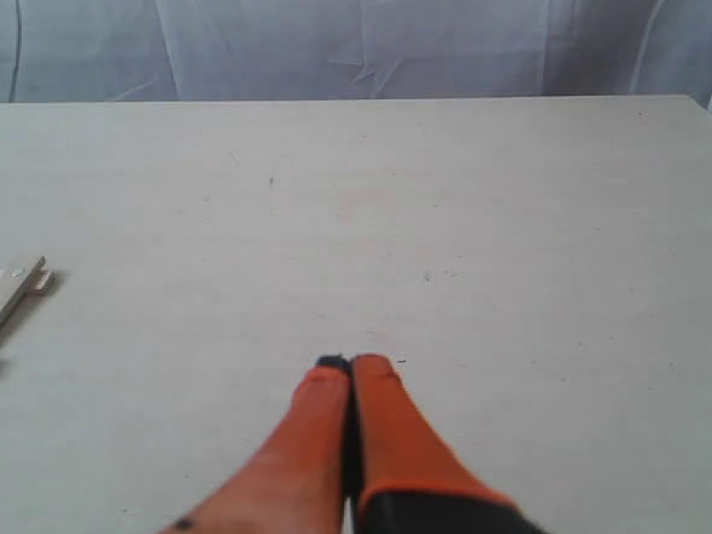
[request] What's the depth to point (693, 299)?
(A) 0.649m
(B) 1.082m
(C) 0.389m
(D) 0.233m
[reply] (C) 0.389m
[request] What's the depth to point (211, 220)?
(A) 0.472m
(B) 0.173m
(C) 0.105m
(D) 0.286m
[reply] (A) 0.472m
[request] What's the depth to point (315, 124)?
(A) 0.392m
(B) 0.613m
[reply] (B) 0.613m
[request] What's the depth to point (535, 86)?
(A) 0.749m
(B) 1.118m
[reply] (A) 0.749m
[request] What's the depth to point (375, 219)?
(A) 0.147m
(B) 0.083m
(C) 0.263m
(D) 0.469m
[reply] (D) 0.469m
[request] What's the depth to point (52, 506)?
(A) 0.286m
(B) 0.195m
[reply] (A) 0.286m
